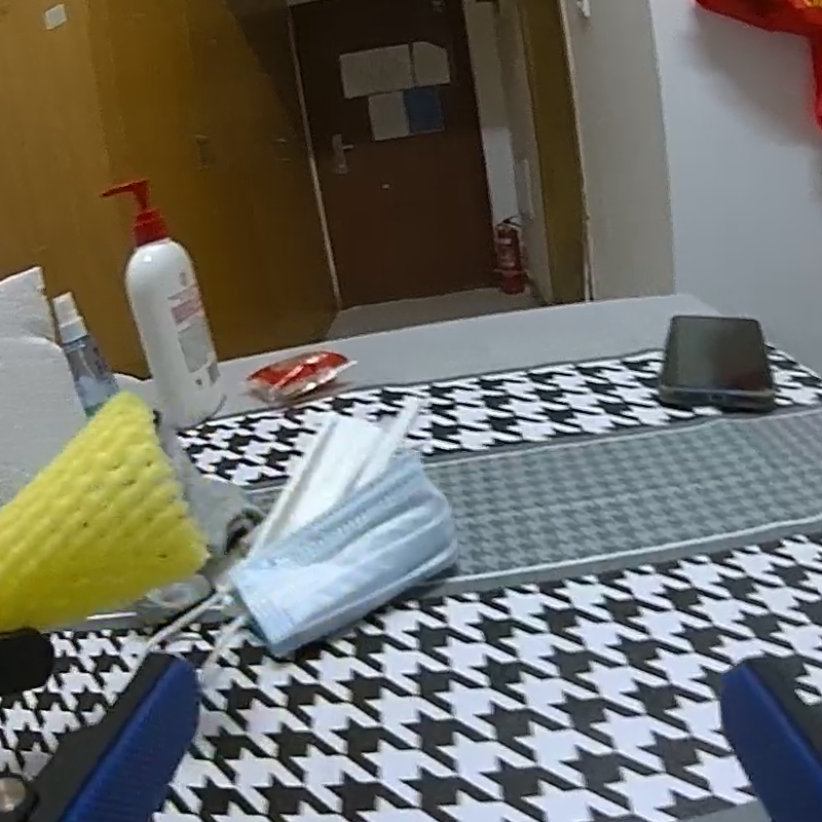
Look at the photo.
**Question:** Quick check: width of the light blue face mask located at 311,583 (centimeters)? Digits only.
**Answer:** 4.4

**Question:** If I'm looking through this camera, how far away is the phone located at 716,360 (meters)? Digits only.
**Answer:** 0.406

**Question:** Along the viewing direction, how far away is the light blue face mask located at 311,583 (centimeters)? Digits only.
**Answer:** 24.0

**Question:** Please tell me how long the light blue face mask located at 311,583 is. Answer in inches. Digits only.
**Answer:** 3.6

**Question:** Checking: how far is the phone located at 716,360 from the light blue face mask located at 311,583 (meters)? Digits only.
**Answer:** 0.314

